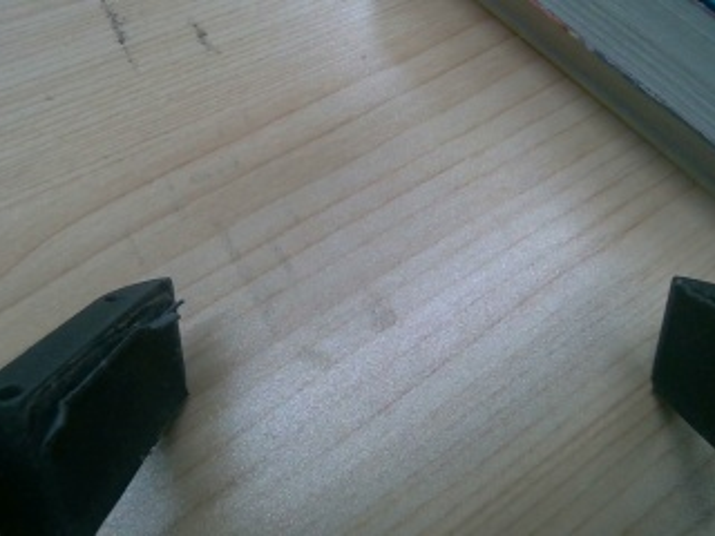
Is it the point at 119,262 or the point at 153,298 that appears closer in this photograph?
the point at 153,298

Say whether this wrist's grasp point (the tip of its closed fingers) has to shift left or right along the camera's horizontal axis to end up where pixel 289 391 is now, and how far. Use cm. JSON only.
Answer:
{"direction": "left", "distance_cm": 2.6}

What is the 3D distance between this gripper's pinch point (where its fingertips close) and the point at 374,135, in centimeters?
4.5

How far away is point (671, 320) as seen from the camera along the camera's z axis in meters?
0.081

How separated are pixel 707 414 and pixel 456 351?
4.4 centimetres

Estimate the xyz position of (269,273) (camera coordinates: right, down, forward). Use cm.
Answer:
(-2.0, 0.1, 11.1)

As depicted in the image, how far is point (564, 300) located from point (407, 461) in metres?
0.049

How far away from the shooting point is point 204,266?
11.2cm

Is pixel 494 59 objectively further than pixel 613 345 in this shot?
Yes

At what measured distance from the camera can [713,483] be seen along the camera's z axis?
9.1 cm

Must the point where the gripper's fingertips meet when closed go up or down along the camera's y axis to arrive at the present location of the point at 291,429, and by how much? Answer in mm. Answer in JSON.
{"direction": "down", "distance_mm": 25}

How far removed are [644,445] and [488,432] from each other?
31 mm

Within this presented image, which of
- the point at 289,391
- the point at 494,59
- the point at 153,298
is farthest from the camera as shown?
the point at 494,59

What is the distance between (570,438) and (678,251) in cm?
5.2

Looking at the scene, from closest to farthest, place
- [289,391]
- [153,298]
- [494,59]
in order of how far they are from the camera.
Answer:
[153,298] → [289,391] → [494,59]

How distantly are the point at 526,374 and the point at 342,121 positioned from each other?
0.256 feet

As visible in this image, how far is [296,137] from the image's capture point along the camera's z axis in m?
0.127

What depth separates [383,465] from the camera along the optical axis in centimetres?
9.4

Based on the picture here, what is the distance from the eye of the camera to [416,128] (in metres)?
0.127

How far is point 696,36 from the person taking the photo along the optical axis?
11.0cm

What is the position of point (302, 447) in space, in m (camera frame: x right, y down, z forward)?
(-0.011, 0.035, 0.096)

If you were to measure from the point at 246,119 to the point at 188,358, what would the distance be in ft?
0.213

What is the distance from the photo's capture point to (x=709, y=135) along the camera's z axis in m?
0.108

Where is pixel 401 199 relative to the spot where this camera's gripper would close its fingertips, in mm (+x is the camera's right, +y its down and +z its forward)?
(-1, -24, 5)

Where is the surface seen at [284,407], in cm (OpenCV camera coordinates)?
(-1.5, 2.8, 9.9)

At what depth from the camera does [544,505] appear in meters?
0.090

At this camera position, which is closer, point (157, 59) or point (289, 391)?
point (289, 391)
